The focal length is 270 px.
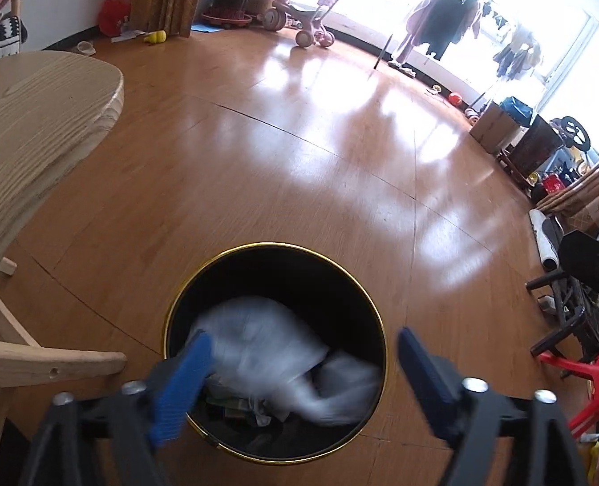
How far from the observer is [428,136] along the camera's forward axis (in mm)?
1385

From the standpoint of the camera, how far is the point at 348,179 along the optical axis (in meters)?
0.866

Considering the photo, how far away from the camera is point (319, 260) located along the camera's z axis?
32.9 cm

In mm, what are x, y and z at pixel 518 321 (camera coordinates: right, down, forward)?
(880, 300, 805)

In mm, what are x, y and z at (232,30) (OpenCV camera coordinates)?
(-508, -1637, 1576)

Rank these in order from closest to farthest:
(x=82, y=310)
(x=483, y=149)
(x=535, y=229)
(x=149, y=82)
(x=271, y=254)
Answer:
(x=271, y=254)
(x=82, y=310)
(x=149, y=82)
(x=535, y=229)
(x=483, y=149)

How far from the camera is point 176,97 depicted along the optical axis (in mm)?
857

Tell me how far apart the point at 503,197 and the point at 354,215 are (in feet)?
4.329

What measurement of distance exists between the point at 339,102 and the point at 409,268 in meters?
0.900

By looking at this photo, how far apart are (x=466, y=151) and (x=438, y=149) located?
1.403 feet

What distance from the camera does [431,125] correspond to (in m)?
1.539

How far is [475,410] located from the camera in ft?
0.207

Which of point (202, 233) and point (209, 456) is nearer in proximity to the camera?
point (209, 456)

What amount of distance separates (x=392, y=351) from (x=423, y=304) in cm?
18.3

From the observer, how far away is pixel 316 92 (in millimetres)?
1200

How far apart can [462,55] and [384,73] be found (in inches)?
38.68

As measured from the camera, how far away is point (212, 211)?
2.071ft

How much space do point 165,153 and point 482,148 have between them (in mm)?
2268

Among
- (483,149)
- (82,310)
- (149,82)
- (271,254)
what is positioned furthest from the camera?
(483,149)

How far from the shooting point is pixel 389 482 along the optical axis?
1.276ft

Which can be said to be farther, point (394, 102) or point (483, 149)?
point (483, 149)

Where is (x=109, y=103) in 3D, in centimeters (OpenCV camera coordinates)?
(-9.5, -7.2, 10.0)

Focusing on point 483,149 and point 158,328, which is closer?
point 158,328
